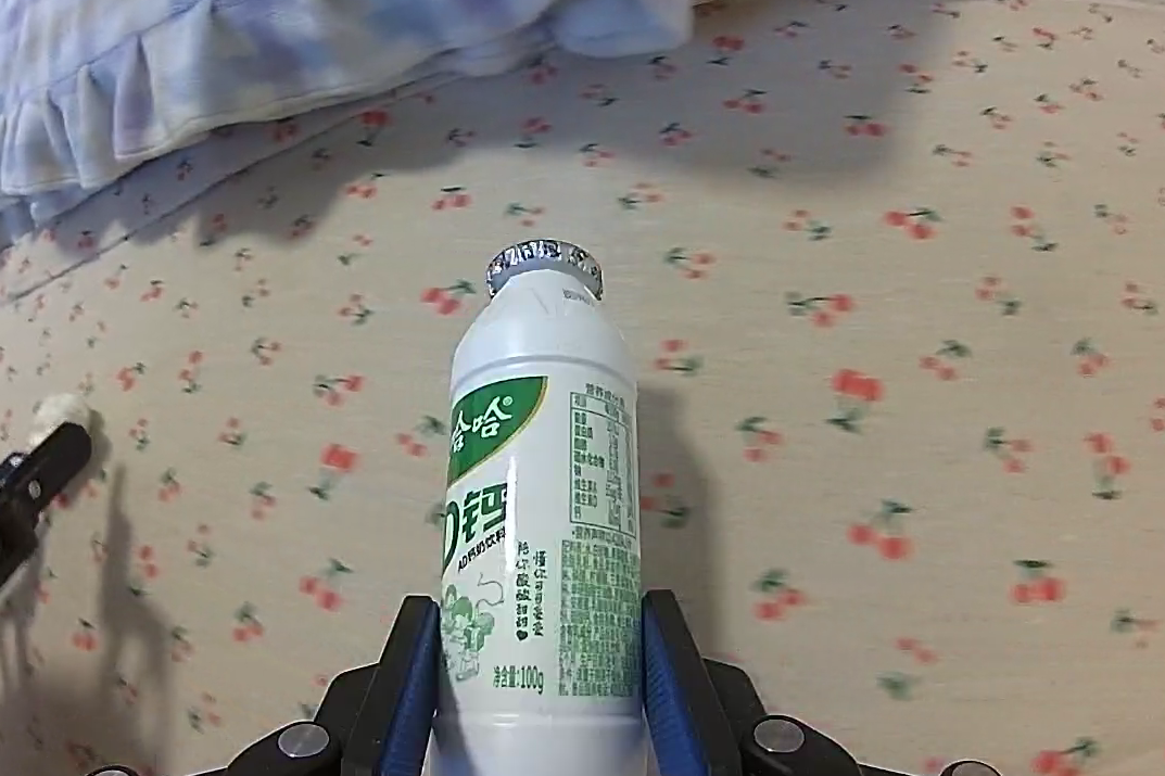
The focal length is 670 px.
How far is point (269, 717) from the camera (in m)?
0.171
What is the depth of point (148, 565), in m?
0.205
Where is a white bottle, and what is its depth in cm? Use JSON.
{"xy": [539, 730], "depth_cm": 9.3}
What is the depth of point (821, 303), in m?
0.172
